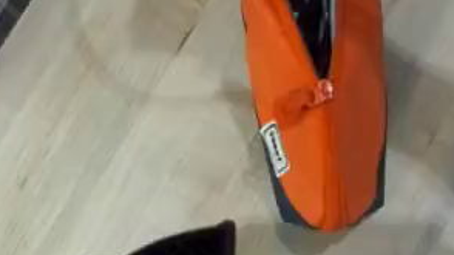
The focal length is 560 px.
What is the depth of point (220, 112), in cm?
45.2
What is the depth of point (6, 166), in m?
0.465
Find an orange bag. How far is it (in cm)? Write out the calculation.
Position in the image: (312, 16)
Endpoints: (250, 73), (381, 67)
Apparent span = √((381 - 250)² + (73 - 67)²) = 131 px
Actual span ≈ 8.9 cm
Depth = focal length × actual span / apparent span = 560 × 8.9 / 131 = 38.0 cm
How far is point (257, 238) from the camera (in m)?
0.432
